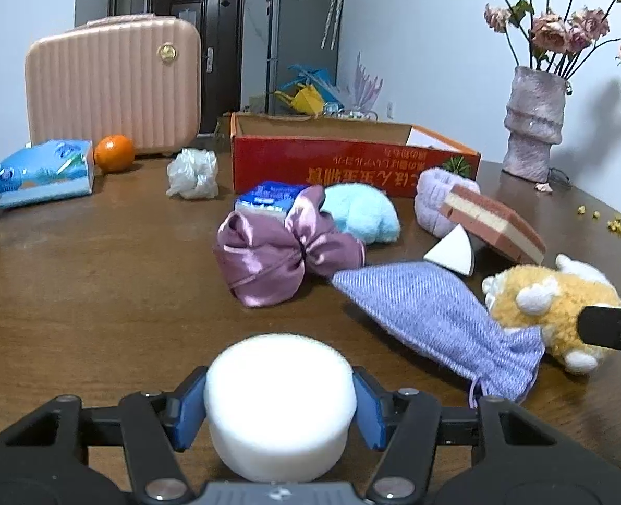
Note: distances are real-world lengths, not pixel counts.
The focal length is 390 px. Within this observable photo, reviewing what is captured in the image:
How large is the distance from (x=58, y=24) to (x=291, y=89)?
1839 mm

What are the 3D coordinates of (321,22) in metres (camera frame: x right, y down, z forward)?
(0.123, -1.865, 2.775)

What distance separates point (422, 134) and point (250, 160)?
0.349 metres

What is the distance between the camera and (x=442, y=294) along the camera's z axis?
0.699ft

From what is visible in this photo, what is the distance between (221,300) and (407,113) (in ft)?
5.935

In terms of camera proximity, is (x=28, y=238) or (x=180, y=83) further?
(x=180, y=83)

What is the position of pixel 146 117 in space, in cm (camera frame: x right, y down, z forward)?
(-26.0, -22.2, 56.5)

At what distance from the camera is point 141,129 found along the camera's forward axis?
571 mm

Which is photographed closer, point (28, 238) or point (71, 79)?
point (28, 238)

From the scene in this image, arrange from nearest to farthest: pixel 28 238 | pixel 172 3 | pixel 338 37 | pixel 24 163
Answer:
1. pixel 28 238
2. pixel 24 163
3. pixel 338 37
4. pixel 172 3

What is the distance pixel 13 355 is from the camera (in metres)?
0.183

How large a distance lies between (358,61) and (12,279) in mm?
2628

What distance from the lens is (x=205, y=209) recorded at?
0.407m

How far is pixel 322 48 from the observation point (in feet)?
9.470

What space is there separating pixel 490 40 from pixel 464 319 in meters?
1.309

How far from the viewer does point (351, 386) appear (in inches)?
4.92

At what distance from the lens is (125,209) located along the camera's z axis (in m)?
0.397

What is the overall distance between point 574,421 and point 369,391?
162 millimetres

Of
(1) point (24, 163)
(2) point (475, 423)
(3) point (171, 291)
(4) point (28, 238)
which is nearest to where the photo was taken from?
(2) point (475, 423)

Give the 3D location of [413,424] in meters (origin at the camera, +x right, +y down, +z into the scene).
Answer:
(0.025, 0.040, 0.084)

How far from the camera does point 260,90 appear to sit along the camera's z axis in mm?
4591

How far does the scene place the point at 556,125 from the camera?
67.0cm
